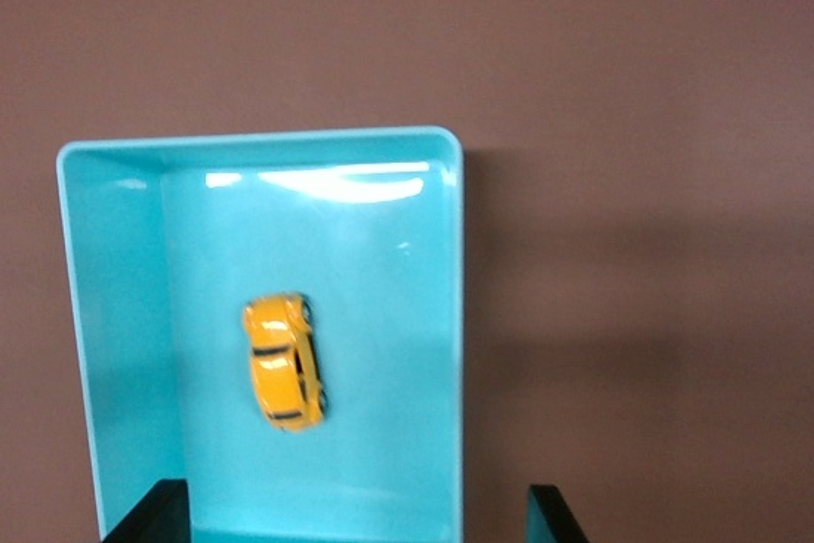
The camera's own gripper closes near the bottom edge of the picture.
Input: What is the lateral distance, with direction, from the gripper tips to the yellow beetle car, in cm? Tell me briefly.
Output: Something like 7.7 centimetres left.
Input: Would the gripper have to move left or right to meet the turquoise bin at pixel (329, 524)? Tell me briefly.
Output: Easy: left.
Input: Vertical offset of the yellow beetle car w.r.t. gripper axis, end-effector frame. Measure in cm. Tell me briefly.
Output: 2.5 centimetres up.
Input: How much approach distance remains between the fingertips and the yellow beetle car, in cm? Tell me briefly.
Output: 26.0 centimetres forward.
